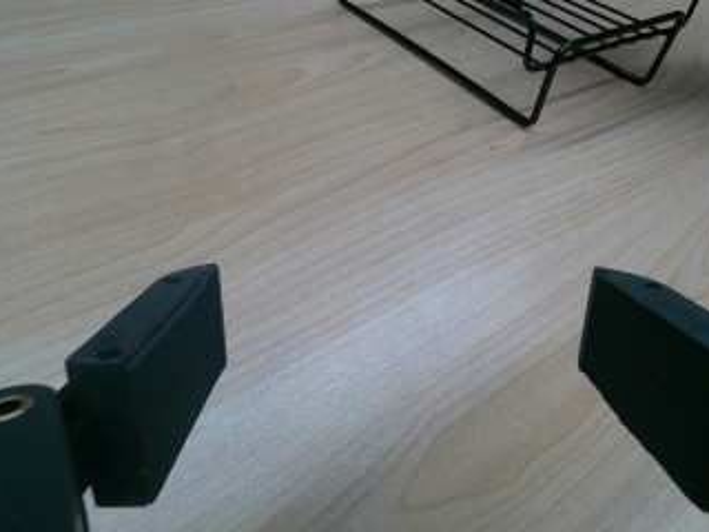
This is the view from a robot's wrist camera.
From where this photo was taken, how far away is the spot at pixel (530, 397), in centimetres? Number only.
15.4
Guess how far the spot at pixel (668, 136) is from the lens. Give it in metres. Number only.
0.264
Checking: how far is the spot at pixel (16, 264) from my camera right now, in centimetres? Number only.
17.7
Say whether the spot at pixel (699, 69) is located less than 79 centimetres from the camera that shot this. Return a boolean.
true
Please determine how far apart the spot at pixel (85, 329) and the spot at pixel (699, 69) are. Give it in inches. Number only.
15.5
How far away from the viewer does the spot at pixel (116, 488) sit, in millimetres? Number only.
68
